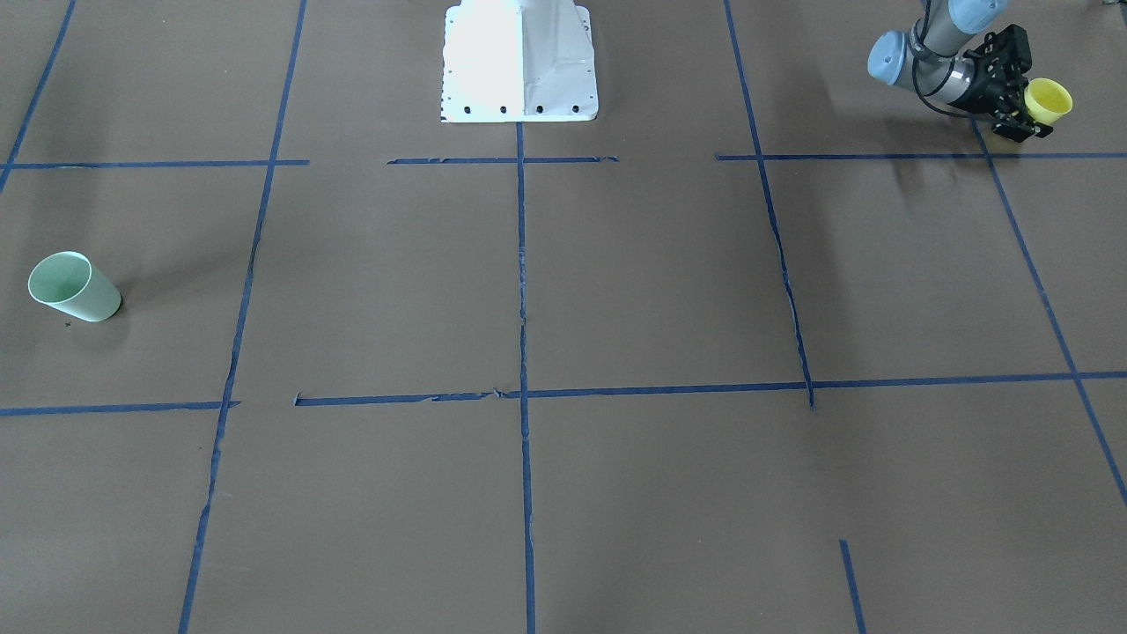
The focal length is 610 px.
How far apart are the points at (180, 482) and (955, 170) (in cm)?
126.0
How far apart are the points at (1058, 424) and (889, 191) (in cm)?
42.2
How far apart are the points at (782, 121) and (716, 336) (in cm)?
44.0
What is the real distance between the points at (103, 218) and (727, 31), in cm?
109.7
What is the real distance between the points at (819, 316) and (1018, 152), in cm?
51.4
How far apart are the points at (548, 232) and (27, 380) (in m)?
0.736
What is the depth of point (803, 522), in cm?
78.1
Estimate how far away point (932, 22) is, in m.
0.899
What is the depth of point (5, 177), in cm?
93.2
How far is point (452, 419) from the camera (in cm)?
81.5
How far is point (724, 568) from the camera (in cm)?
75.4
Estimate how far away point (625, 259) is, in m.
0.927
